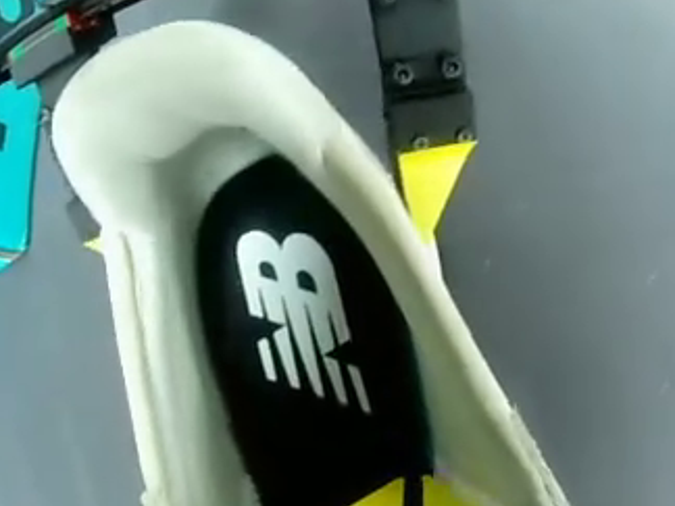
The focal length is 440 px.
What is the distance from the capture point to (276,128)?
0.076 m

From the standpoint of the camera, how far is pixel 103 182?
0.080 meters

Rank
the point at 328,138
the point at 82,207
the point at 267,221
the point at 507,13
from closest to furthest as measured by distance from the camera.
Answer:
the point at 328,138 → the point at 82,207 → the point at 267,221 → the point at 507,13

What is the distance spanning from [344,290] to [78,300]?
0.447 ft

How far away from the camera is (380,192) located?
83 mm

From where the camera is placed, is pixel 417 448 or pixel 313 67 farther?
pixel 313 67

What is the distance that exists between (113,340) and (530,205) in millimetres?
185

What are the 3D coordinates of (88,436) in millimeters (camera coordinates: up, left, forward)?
(-79, 122, 171)

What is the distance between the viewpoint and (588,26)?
17.3 cm

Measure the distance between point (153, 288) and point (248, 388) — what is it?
48mm

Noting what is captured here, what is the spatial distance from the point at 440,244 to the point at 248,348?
0.081m

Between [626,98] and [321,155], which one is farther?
[626,98]

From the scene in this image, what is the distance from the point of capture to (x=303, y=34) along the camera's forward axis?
18.8cm

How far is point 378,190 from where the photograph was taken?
83 mm

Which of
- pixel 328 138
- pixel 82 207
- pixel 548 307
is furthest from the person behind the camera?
pixel 548 307

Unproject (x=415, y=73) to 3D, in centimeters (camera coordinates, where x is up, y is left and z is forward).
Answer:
(4.3, -1.7, 9.8)

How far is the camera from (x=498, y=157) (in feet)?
0.548

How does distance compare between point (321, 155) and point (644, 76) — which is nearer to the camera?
point (321, 155)

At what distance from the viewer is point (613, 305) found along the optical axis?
15.2 centimetres

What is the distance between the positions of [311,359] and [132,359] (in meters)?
0.055

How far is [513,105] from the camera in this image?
17.0cm

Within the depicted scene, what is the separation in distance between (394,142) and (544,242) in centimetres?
9.0

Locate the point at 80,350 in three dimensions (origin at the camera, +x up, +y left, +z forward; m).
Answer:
(-0.040, 0.123, 0.177)
